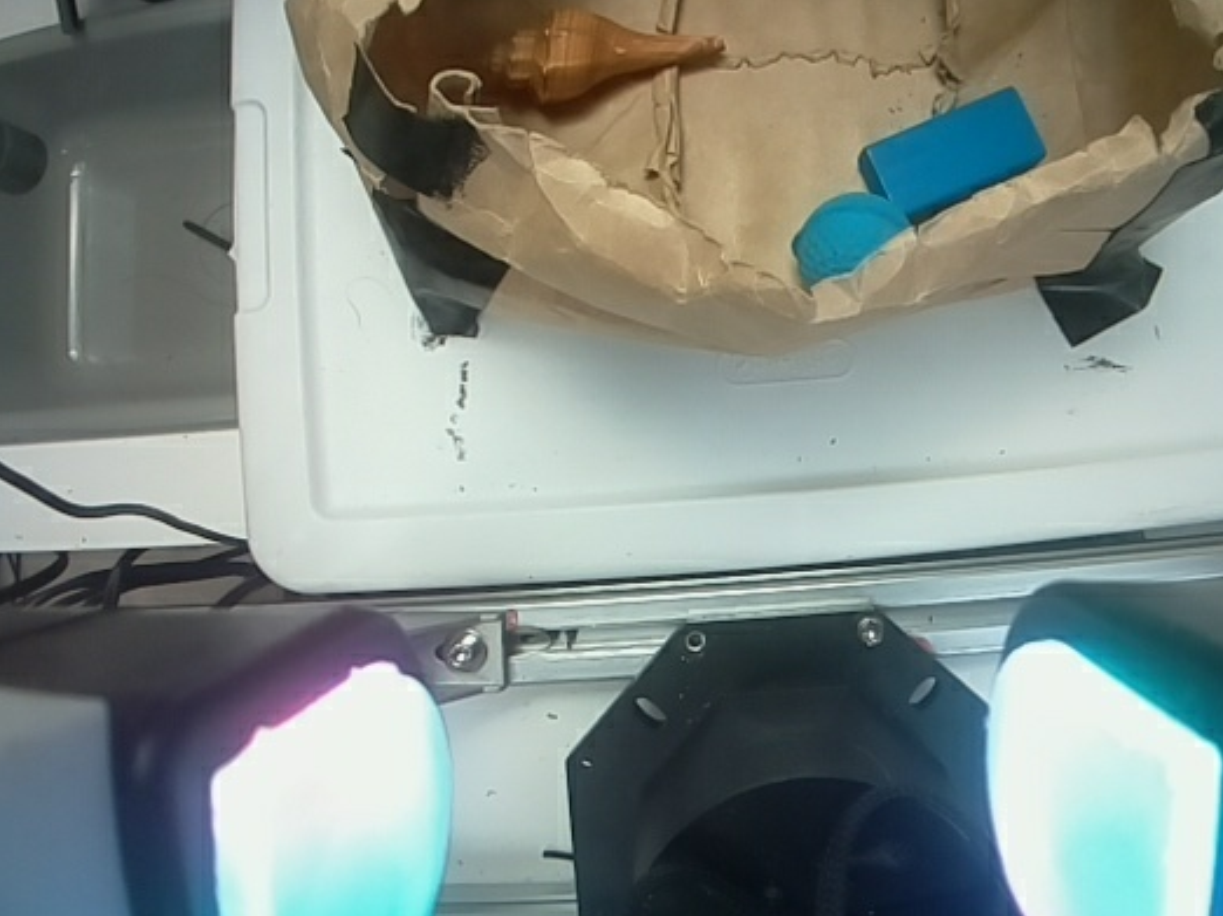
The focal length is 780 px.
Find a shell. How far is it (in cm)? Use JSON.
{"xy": [589, 52], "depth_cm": 26.8}
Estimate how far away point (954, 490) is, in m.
0.278
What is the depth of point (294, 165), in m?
0.293
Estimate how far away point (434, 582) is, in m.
0.281
